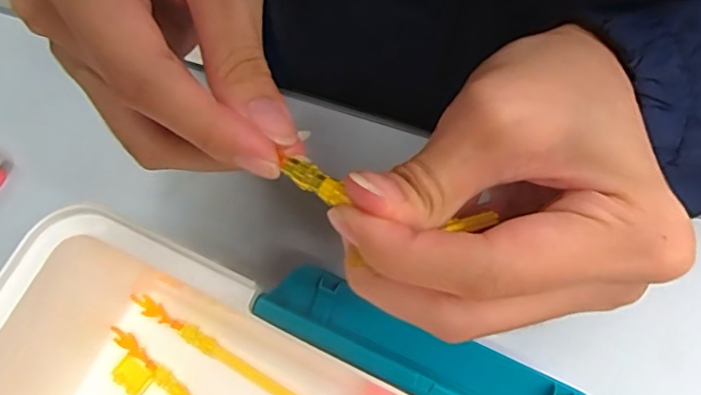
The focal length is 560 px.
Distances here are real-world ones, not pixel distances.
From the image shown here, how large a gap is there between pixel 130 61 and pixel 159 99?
1.2cm

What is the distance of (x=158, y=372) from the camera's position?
25.0 centimetres

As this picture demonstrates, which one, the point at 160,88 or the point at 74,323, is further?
the point at 74,323

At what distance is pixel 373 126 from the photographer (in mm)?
261

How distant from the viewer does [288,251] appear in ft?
0.877

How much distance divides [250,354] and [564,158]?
0.166 metres

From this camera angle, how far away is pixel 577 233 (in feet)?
0.454

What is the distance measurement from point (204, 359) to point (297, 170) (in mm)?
137

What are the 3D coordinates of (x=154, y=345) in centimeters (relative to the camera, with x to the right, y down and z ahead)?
(-9.0, 6.7, 25.5)

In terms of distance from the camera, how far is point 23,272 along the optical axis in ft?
0.663

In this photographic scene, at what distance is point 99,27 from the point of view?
14.4cm

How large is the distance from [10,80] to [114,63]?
15.67 inches

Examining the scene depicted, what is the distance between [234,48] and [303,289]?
9.5 centimetres

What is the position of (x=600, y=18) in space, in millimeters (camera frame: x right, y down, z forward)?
(80, -58, 183)

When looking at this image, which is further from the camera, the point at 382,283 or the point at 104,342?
the point at 104,342

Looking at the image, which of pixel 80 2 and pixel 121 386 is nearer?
pixel 80 2

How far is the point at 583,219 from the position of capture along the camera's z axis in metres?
0.139

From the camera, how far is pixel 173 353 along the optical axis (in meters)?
0.255

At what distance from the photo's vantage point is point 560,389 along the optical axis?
19.5 centimetres

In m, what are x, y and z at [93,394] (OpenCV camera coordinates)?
(-0.112, 0.086, 0.244)

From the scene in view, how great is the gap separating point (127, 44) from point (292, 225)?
0.142m
